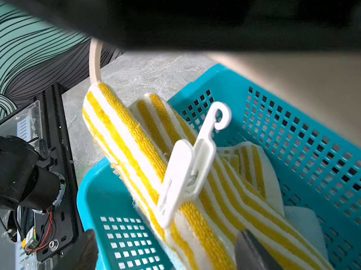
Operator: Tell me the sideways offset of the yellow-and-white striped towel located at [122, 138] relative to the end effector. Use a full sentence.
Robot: Laterally, the yellow-and-white striped towel located at [122, 138] lies away from the gripper tips by 3.0 cm left.
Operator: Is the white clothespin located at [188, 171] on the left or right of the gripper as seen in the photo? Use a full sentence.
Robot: For alignment with the white clothespin located at [188, 171], the direction of travel is right.
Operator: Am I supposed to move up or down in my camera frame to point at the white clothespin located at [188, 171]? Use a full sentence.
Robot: In the camera picture, the vertical way to aim at the white clothespin located at [188, 171] is up.
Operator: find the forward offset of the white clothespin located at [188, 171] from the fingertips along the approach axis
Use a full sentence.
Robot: The white clothespin located at [188, 171] lies ahead of the gripper tips, along the gripper axis, by 2.4 cm.
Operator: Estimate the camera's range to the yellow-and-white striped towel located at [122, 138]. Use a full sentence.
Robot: The estimated depth of the yellow-and-white striped towel located at [122, 138] from the camera is 15.3 cm.
